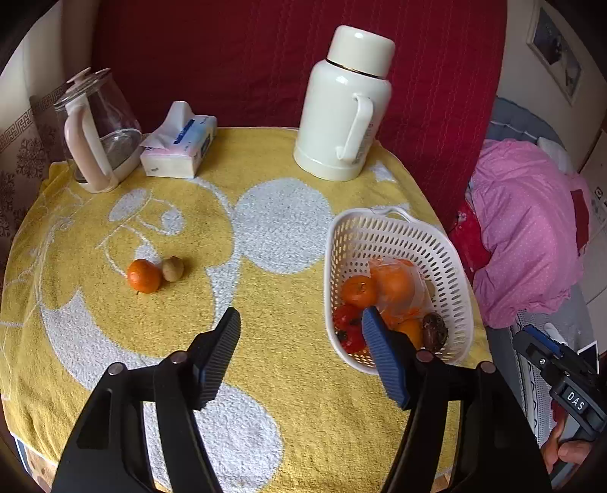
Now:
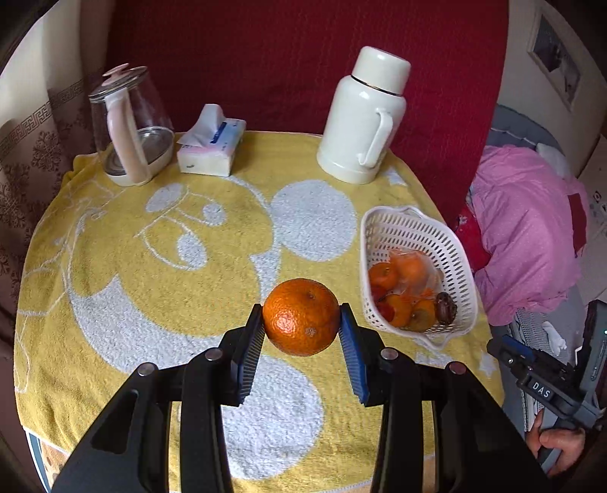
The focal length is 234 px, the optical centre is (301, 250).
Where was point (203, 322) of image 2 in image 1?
[156, 342]
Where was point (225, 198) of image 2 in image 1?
[186, 203]
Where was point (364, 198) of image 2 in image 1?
[343, 197]
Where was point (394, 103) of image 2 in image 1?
[376, 87]
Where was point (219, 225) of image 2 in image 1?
[177, 234]
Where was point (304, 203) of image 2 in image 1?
[272, 206]
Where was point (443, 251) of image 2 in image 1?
[435, 260]
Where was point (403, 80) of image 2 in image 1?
[386, 61]
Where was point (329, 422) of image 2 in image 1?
[290, 456]
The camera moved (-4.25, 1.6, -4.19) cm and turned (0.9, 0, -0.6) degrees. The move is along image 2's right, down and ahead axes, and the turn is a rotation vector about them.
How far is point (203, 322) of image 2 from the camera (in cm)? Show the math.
Match in image 1: (156, 342)
Lens distortion: too large to triangulate
Estimated depth ≈ 23.4 cm
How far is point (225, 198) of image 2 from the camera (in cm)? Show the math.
Match in image 1: (186, 203)
Lens distortion: too large to triangulate
Estimated depth ≈ 32.9 cm
